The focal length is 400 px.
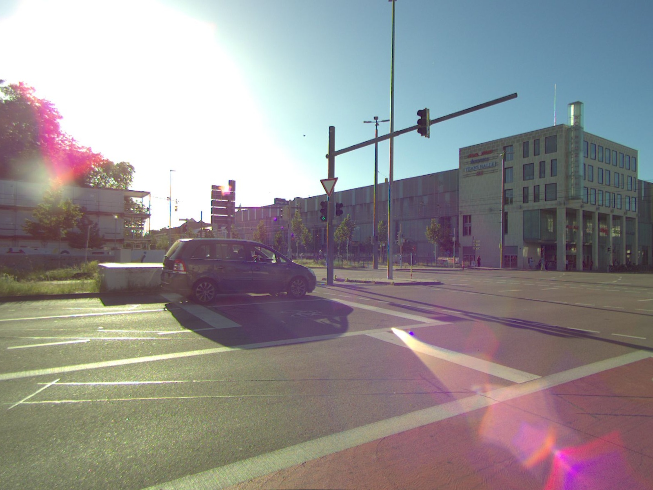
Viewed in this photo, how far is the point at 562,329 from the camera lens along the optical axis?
25.3 feet

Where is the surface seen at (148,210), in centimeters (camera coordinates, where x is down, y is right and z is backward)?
(-398, -2110, -4684)

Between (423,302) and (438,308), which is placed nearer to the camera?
(438,308)

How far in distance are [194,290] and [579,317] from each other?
8.89 meters

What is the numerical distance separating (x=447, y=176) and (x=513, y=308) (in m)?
70.8

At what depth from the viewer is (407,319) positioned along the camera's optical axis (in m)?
8.25

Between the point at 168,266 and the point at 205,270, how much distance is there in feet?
3.00

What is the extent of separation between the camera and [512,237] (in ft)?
220

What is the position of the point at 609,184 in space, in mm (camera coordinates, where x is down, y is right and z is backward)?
(-9869, 48335, -70921)

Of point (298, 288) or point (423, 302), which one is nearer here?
point (423, 302)

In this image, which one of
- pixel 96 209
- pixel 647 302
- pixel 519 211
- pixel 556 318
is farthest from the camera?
pixel 519 211

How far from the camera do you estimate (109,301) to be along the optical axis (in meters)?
9.65

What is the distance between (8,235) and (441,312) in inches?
1797

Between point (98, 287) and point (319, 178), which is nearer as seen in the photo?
point (98, 287)

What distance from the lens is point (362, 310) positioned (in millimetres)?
9128

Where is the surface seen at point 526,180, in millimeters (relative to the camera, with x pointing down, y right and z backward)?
(-9802, 31806, -65400)

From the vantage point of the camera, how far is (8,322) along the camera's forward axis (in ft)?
23.1

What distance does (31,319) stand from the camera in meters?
7.29

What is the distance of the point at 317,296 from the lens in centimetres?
1142

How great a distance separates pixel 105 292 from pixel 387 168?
45.1 feet

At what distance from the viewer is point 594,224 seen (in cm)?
6760

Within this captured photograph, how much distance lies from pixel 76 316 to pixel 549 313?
1024cm

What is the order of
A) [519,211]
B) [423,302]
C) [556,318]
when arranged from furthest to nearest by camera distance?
[519,211]
[423,302]
[556,318]
